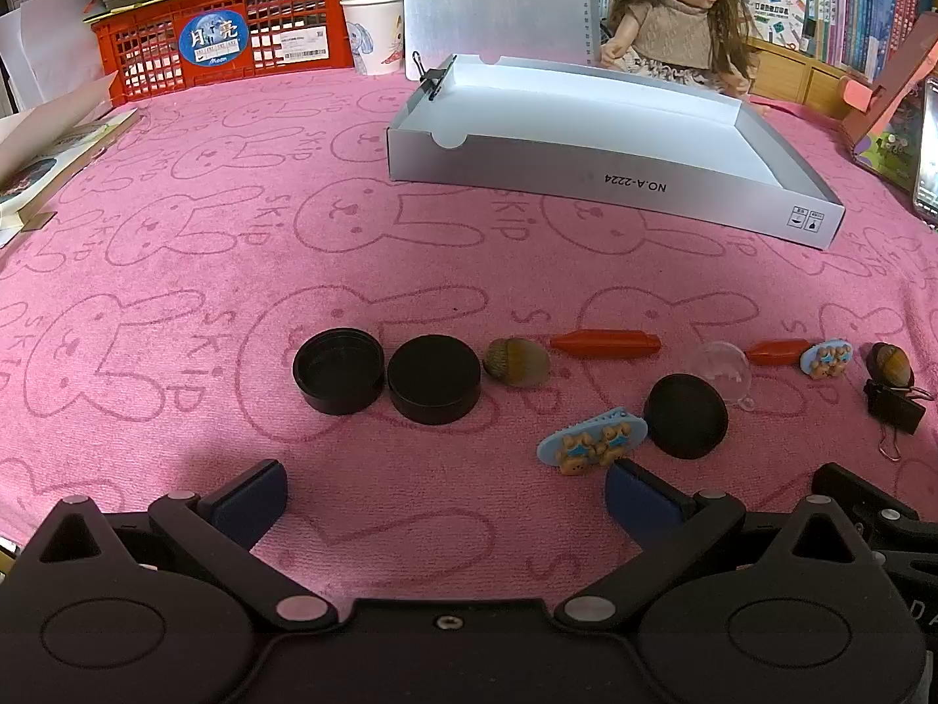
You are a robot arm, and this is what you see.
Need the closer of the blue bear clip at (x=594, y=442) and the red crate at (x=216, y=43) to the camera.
Looks like the blue bear clip.

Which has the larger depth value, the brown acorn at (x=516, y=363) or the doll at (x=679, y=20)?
The more distant is the doll.

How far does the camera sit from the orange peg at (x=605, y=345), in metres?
That's 0.187 metres.

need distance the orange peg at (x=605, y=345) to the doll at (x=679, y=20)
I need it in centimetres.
Close to 47.9 centimetres.

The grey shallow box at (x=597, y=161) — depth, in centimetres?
25.5 centimetres.

